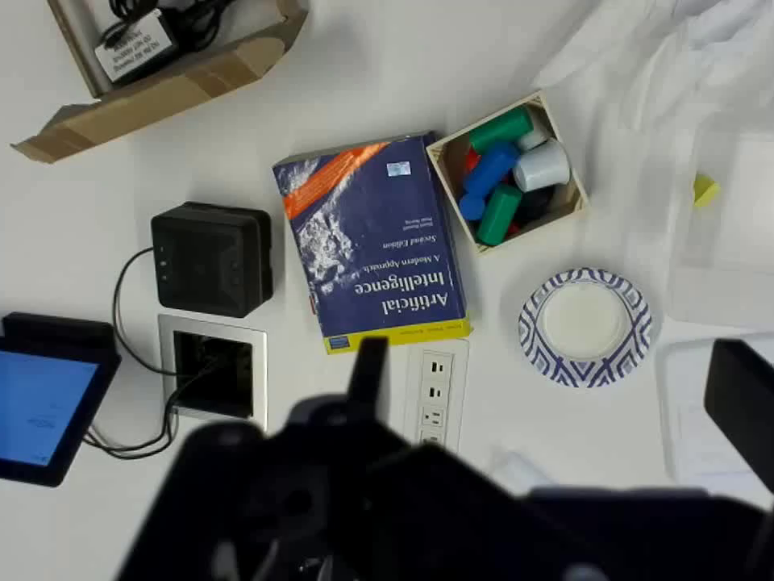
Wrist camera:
From where this photo was taken, how far away is the power strip at [434, 396]? [centimeters]
=> 78.7 centimeters
Before the grasp: does the blue book at [377, 241] fit within a 9 centimeters grip aperture? Reply YES or NO.
=> NO
